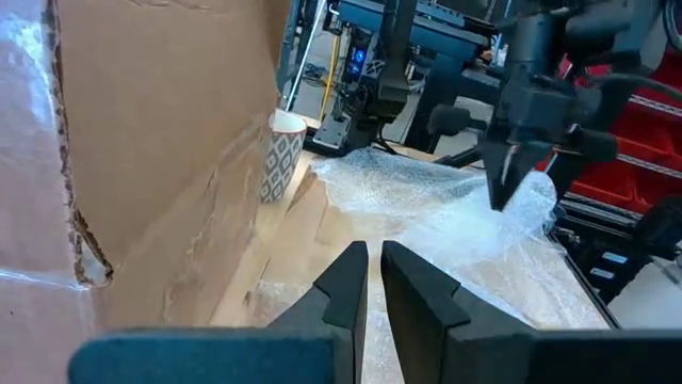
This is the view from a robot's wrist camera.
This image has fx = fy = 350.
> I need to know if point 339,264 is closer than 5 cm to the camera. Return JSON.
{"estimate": false}
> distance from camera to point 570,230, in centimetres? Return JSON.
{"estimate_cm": 63.7}
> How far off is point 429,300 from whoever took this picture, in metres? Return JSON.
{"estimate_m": 0.067}
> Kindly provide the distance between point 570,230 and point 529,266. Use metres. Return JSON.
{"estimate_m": 0.218}
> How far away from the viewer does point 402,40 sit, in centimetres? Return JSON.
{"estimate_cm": 54.4}
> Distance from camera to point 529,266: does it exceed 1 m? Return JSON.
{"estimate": false}
